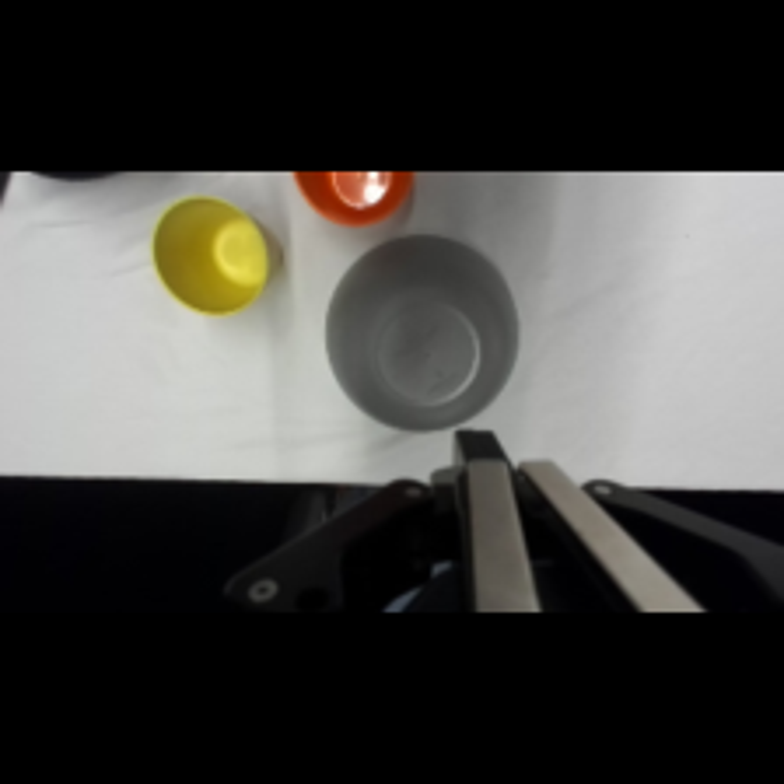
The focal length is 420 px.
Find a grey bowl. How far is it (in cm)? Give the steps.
Position in the image: (421, 330)
Opposite edges: (423, 236), (423, 428)
Apparent size = 428 - 236 = 192 px
Physical size: about 16.1 cm
Depth = focal length * physical size / apparent size = 420 * 16.1 / 192 = 35.2 cm
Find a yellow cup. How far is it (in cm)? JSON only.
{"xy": [215, 257], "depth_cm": 36.3}
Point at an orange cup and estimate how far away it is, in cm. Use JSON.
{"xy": [355, 201], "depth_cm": 35.1}
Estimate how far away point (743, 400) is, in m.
0.42
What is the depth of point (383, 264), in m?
0.34
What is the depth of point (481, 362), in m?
0.33
